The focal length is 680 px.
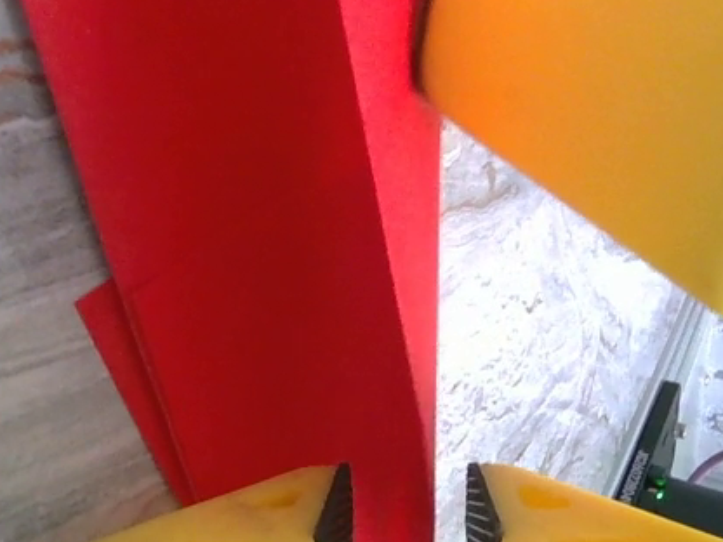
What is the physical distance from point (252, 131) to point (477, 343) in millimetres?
110

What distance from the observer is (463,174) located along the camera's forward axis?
144mm

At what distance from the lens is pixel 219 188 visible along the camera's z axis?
0.069 m

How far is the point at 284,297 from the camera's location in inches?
2.96

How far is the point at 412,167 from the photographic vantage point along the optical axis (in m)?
0.073

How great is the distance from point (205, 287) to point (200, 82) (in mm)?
22

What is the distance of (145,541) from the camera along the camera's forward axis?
70 mm

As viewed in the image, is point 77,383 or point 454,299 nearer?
point 77,383

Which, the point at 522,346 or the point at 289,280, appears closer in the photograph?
the point at 289,280

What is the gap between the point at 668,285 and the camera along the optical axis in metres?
0.392

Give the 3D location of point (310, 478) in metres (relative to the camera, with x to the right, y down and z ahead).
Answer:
(-0.006, 0.025, 0.084)

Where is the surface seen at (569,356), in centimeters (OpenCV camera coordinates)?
(7.3, 3.0, 23.6)

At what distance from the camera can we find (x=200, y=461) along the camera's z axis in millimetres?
87

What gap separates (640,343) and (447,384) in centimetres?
22.6

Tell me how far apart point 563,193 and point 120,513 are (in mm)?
63

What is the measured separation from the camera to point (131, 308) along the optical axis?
76 mm

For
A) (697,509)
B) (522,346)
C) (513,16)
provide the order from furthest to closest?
(697,509) > (522,346) > (513,16)

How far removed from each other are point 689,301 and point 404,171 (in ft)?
1.533

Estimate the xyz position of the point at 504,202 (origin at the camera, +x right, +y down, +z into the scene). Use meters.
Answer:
(0.035, -0.017, 0.165)

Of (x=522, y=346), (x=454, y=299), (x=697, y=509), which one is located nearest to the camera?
(x=454, y=299)

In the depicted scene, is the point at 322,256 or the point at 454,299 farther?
the point at 454,299

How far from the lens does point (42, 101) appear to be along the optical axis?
0.066 metres
